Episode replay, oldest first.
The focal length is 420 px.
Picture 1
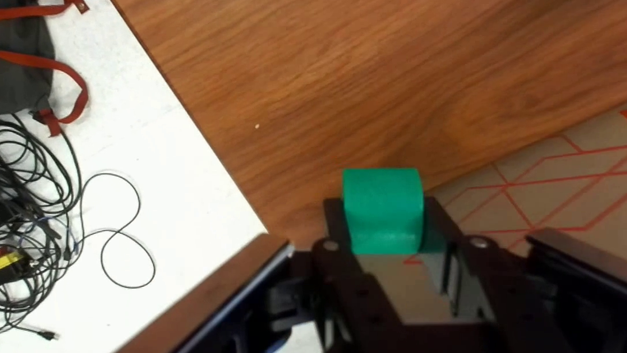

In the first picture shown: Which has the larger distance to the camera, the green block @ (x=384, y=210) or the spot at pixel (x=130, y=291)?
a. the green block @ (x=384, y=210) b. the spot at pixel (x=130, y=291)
b
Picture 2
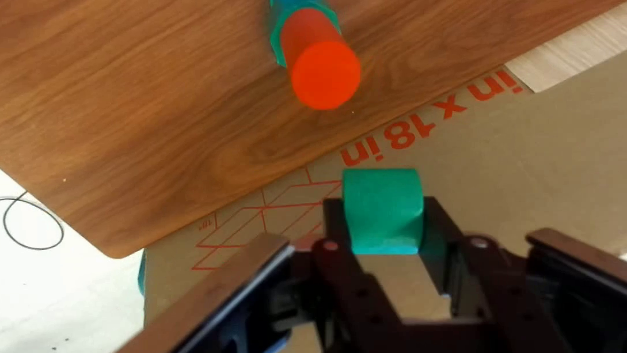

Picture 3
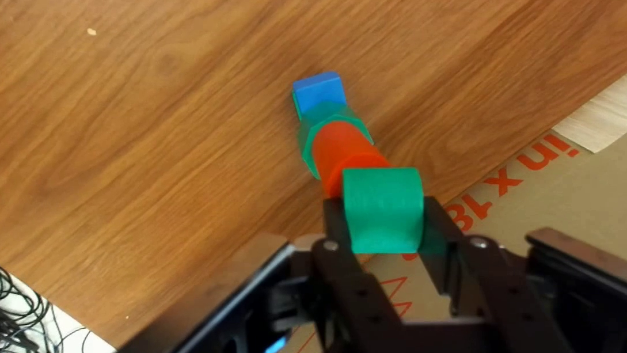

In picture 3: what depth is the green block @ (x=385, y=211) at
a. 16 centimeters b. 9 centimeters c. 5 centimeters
a
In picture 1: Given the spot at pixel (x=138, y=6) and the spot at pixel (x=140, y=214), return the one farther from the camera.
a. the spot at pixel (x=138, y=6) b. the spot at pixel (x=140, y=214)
b
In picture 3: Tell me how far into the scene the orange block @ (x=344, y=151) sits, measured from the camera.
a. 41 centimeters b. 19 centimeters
b
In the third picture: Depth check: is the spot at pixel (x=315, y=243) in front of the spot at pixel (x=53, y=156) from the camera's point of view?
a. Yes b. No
a
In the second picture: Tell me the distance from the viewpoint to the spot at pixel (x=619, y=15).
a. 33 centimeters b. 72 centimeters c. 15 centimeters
a
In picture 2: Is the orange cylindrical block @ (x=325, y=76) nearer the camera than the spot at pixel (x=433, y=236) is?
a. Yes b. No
b
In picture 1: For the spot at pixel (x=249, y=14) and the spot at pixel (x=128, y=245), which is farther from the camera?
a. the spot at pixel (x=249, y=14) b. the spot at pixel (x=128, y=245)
b
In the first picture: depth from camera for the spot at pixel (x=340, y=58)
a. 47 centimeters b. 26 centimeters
b
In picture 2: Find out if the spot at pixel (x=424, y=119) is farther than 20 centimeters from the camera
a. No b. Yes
b
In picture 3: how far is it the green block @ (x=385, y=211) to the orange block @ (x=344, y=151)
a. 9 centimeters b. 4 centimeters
b
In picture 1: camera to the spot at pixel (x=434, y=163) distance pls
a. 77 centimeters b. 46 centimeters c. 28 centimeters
c
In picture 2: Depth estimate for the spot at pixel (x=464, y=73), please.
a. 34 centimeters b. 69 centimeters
a
